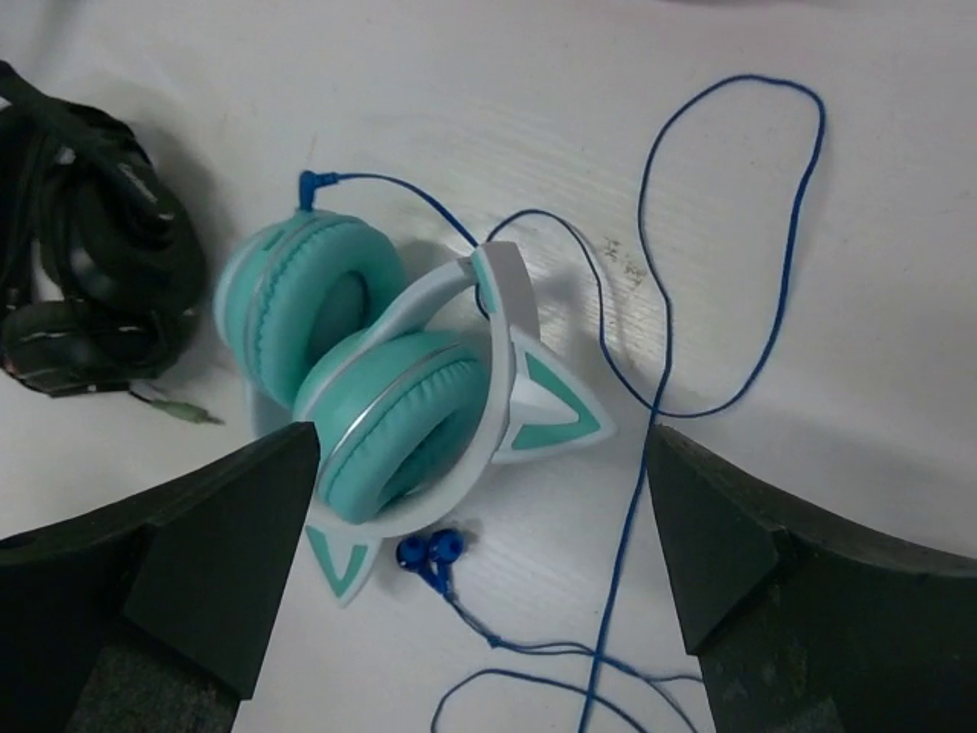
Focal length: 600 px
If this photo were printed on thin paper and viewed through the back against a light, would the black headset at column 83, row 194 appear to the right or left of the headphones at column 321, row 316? right
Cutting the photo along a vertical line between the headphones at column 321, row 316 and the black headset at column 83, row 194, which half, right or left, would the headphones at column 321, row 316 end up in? right
